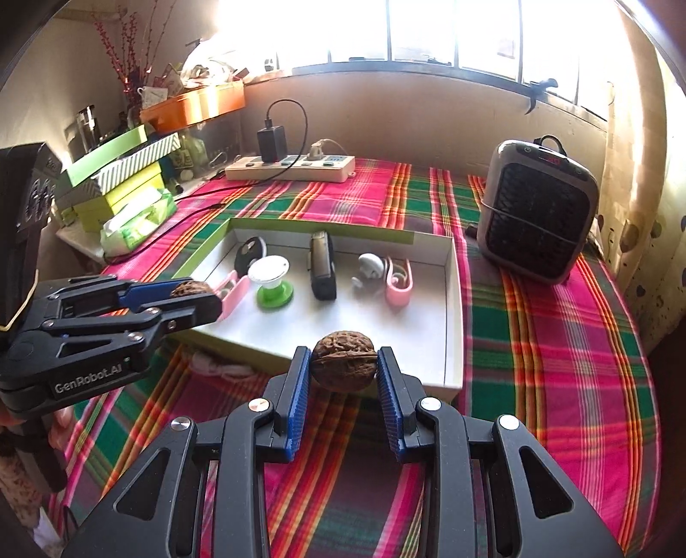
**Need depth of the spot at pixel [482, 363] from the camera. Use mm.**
Looks like 173 millimeters.

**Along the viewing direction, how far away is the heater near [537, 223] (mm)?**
Somewhere near 188 millimeters.

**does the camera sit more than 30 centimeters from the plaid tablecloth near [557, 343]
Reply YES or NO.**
NO

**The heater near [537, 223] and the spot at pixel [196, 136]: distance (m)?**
Straight line: 0.643 meters.

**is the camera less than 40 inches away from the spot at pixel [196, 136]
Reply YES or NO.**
YES

